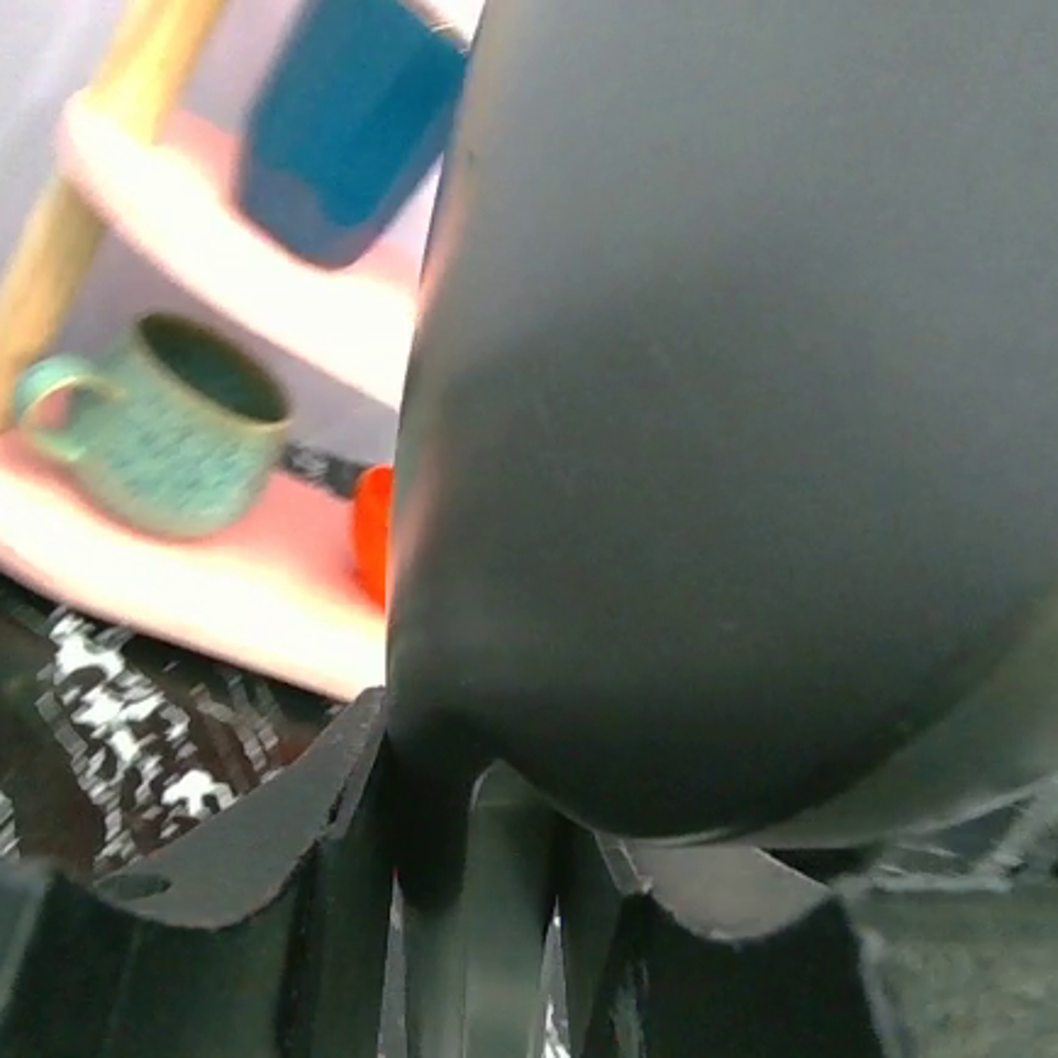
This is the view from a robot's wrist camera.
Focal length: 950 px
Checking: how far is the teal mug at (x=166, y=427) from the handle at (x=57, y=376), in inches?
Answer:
2.0 inches
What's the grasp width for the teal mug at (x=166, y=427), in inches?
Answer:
4.0 inches
